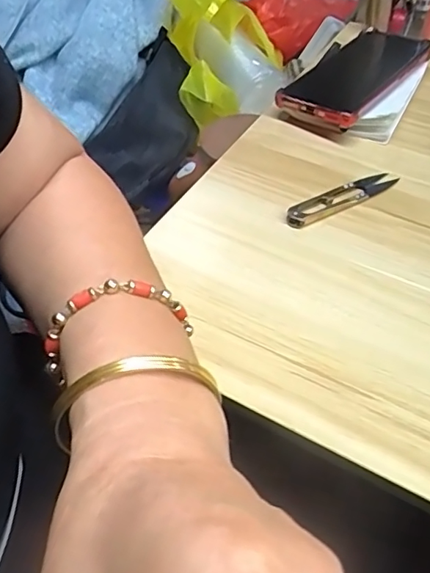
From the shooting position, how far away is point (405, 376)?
309 millimetres

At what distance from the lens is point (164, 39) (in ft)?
2.146

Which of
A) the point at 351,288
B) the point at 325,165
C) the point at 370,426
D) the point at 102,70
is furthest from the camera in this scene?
the point at 102,70

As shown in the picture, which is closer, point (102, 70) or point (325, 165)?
point (325, 165)

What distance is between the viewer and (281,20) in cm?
68.9

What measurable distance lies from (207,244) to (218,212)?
33 millimetres

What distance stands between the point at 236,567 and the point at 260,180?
0.367 metres

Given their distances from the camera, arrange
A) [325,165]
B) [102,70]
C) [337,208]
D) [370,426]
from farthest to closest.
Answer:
1. [102,70]
2. [325,165]
3. [337,208]
4. [370,426]

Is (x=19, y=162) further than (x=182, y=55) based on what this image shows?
No

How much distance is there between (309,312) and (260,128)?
215 millimetres

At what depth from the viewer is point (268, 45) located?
64.8cm

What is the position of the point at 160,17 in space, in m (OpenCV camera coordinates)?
(-0.069, -0.339, 0.675)

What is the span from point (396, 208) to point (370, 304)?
0.327 feet

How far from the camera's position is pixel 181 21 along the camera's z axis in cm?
66.5

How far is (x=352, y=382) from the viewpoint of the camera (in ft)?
1.014

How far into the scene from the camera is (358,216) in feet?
1.312

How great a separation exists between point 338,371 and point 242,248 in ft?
0.385

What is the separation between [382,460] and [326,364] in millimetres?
64

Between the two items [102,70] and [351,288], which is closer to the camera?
[351,288]

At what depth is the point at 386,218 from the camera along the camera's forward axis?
0.397 m

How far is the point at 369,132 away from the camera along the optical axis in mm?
457

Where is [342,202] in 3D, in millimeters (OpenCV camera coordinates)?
(98, -65, 405)

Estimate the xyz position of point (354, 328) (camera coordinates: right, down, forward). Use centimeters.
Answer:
(8.9, 2.7, 33.3)
